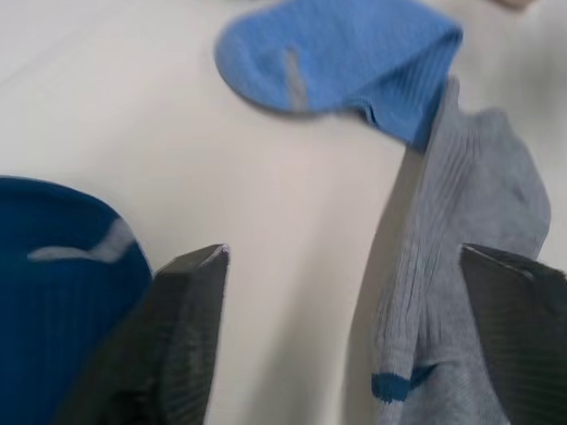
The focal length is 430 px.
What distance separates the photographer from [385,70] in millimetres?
220

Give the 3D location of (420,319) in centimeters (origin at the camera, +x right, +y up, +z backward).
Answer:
(5.6, -4.3, -17.1)

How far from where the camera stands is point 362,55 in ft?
0.727

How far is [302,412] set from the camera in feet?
0.473

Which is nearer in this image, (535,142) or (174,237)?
(174,237)

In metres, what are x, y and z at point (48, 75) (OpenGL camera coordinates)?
(-0.106, 0.062, -0.198)

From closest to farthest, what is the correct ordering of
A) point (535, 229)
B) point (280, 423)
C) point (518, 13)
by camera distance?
point (280, 423) → point (535, 229) → point (518, 13)

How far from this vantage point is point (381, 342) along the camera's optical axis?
16.1 cm

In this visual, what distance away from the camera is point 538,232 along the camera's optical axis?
8.50 inches

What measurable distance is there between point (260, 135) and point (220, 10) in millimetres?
96

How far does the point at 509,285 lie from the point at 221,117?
161 mm

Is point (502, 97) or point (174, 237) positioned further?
point (502, 97)

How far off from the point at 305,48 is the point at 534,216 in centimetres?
15.1

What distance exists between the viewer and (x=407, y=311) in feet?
0.558

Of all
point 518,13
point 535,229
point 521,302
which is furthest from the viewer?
point 518,13

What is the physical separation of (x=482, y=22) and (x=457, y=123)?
0.135 metres

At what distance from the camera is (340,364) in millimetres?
156

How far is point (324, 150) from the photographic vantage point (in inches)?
8.31

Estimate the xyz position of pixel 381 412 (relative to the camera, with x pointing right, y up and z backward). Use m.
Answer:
(0.035, -0.071, -0.149)

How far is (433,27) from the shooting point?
8.89 inches

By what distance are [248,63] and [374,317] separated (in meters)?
0.137

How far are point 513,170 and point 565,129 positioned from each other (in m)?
0.075

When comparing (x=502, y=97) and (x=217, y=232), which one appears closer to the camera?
(x=217, y=232)
